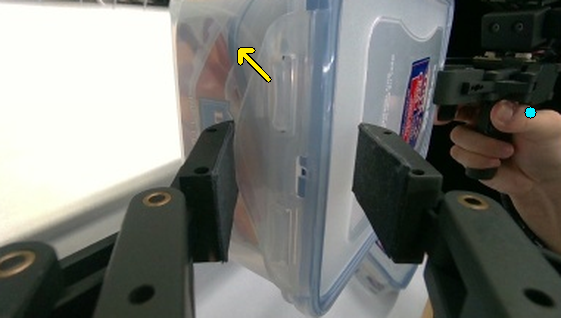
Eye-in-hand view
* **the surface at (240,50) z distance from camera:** 12 centimetres
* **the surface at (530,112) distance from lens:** 24 centimetres
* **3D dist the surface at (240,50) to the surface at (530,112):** 23 centimetres
